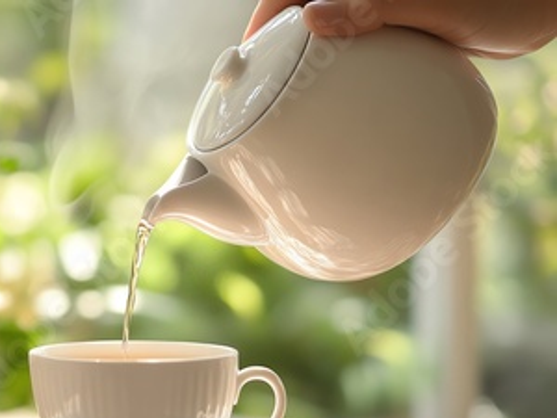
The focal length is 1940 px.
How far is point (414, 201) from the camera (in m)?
0.93
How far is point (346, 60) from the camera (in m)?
0.93
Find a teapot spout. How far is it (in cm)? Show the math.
Position in the image: (205, 205)
Edges: (160, 188), (266, 235)
Size in the image = √((266 - 160)² + (235 - 188)²) = 116 px
Actual size ≈ 5.8 cm
Distance from the camera = focal length × actual size / size in the image = 1940 × 5.8 / 116 = 97.0 cm
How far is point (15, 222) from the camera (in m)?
1.62
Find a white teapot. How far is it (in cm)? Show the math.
Position in the image: (333, 149)
Edges: (151, 197), (492, 112)
Size in the image = √((492 - 151)² + (197 - 112)²) = 351 px
Actual size ≈ 17.0 cm
Distance from the camera = focal length × actual size / size in the image = 1940 × 17.0 / 351 = 94.0 cm
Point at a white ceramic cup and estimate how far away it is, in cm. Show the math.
Position in the image: (143, 402)
Edges: (36, 398), (284, 407)
Size in the image = √((284 - 36)² + (407 - 398)²) = 248 px
Actual size ≈ 12.6 cm
Distance from the camera = focal length × actual size / size in the image = 1940 × 12.6 / 248 = 98.6 cm
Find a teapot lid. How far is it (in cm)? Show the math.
Position in the image: (247, 80)
Edges: (195, 147), (301, 10)
Size in the image = √((301 - 195)² + (147 - 10)²) = 173 px
Actual size ≈ 8.5 cm
Distance from the camera = focal length × actual size / size in the image = 1940 × 8.5 / 173 = 95.3 cm
